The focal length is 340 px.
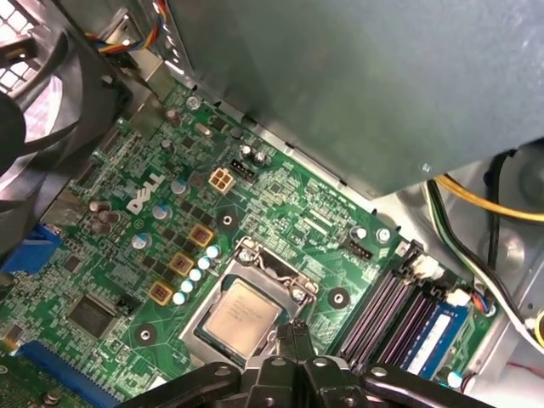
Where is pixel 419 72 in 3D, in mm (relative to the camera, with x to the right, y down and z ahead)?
(38, -35, 87)

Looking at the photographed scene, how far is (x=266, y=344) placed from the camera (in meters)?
0.177

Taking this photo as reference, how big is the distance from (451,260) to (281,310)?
0.106 meters

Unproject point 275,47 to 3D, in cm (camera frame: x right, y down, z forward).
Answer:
(0.1, -5.7, 11.8)

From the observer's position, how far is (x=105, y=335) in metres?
0.179

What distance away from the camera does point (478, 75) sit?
0.076m

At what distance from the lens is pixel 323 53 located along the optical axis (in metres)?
0.105

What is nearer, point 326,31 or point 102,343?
point 326,31

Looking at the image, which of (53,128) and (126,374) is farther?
(126,374)

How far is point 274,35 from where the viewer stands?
112 millimetres

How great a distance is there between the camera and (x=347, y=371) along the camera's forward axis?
0.105m

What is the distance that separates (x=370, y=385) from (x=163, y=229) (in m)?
0.133

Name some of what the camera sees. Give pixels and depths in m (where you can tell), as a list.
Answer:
- fan (38,94)
- cpu (242,317): 0.178 m
- large grey power supply box (366,85): 0.106 m

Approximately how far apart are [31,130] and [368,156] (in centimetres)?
14.2

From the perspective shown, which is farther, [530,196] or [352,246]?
[530,196]

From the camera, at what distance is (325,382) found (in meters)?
0.096

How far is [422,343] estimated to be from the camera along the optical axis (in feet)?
0.557

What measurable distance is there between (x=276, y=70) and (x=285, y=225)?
0.087 m
